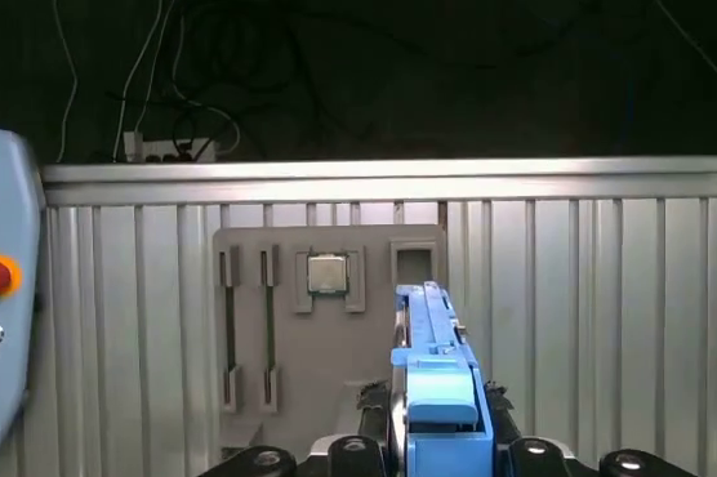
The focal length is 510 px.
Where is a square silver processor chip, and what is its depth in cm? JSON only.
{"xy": [325, 267], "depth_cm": 44.5}
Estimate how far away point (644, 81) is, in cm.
129.4
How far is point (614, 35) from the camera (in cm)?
128.6
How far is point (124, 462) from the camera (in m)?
0.474
